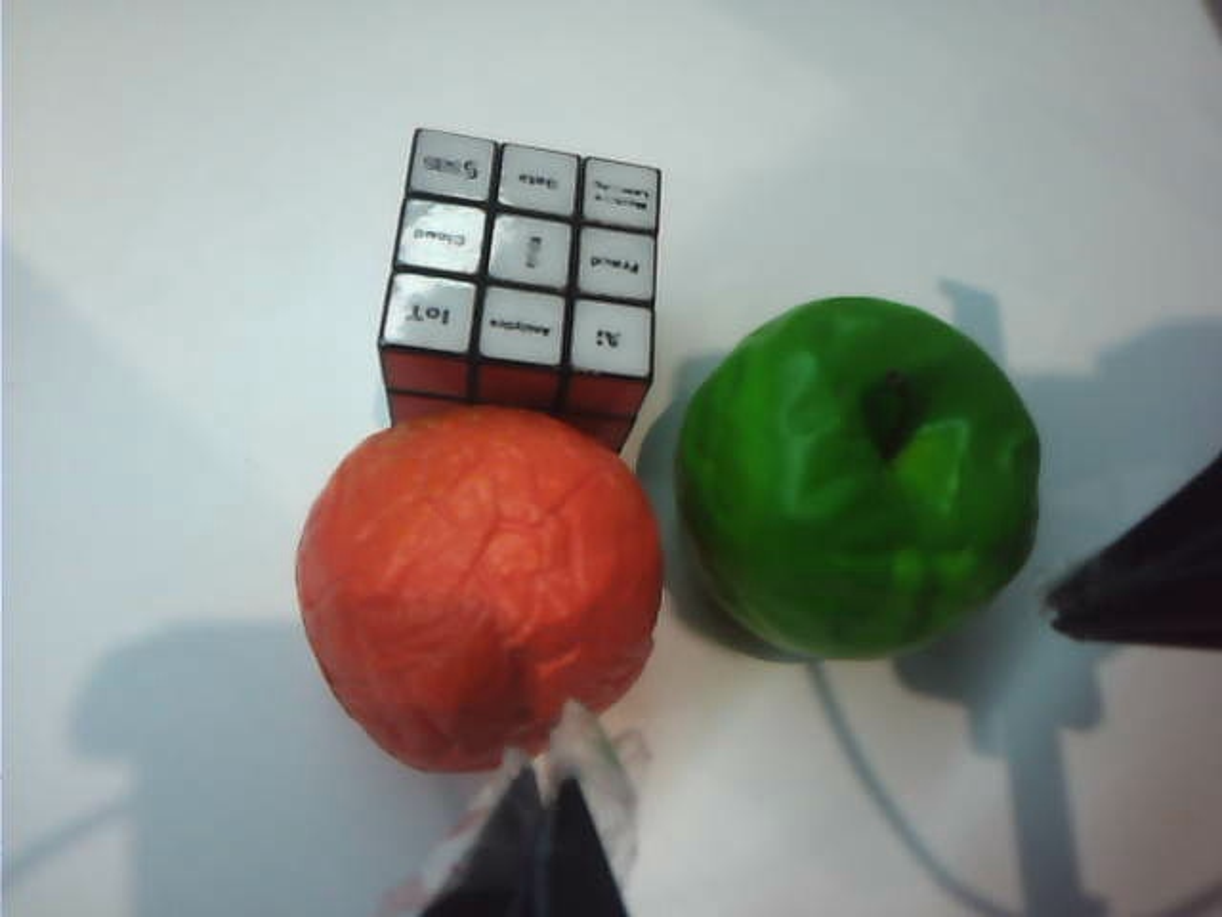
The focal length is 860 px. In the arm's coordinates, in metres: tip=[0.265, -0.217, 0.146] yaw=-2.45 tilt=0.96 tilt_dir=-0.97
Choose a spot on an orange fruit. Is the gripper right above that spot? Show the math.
Orange fruit: pixel (482, 553)
Where the gripper would land: (517, 844)
Error right in the picture ≈ -0.010 m
Error up in the picture ≈ 0.042 m
Picture right, in the arm's axes = (cos(yaw), sin(yaw)) = (cos(-2.45), sin(-2.45)) = (-0.770, -0.638)
Picture up, in the arm's axes = (-sin(yaw), cos(yaw)) = (0.638, -0.770)
Move = error right × picture right + error up × picture up = -0.010 × (-0.770, -0.638) + 0.042 × (0.638, -0.770) = (0.034, -0.026) m
Goal = tip + move = (0.265, -0.217) + (0.034, -0.026) = (0.299, -0.243) m
Length of the move = √(0.034² + (-0.026)²) = 0.043 m
Lined up (within 0.02 m)? 0.043 ≥ 0.02, so no
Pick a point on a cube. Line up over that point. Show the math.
Cube: pixel (524, 266)
Where the gripper would land: (517, 844)
Error right in the picture ≈ -0.009 m
Error up in the picture ≈ 0.110 m
Picture right, in the arm's axes = (cos(yaw), sin(yaw)) = (cos(-2.45), sin(-2.45)) = (-0.770, -0.638)
Picture up, in the arm's axes = (-sin(yaw), cos(yaw)) = (0.638, -0.770)
Move = error right × picture right + error up × picture up = -0.009 × (-0.770, -0.638) + 0.110 × (0.638, -0.770) = (0.077, -0.079) m
Goal = tip + move = (0.265, -0.217) + (0.077, -0.079) = (0.342, -0.296) m
Length of the move = √(0.077² + (-0.079)²) = 0.110 m
Lined up already (within 0.02 m)? 0.110 ≥ 0.02, so no
